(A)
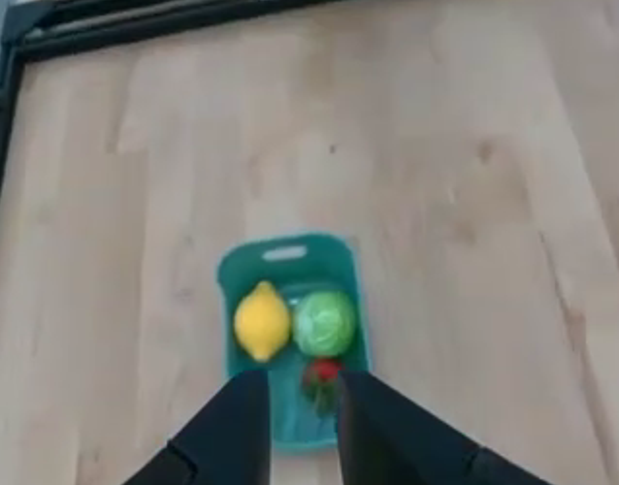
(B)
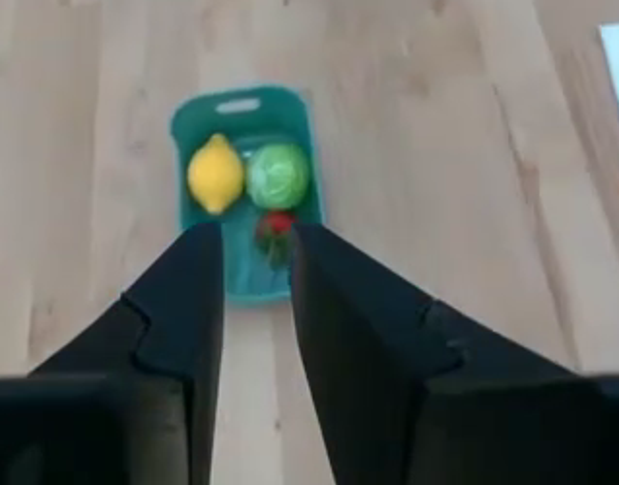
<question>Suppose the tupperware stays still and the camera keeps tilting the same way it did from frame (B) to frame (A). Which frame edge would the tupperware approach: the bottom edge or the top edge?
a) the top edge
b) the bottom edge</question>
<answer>b</answer>
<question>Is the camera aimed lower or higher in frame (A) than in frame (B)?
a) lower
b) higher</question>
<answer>b</answer>
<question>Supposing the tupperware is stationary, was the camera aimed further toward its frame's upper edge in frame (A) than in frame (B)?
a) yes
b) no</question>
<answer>a</answer>
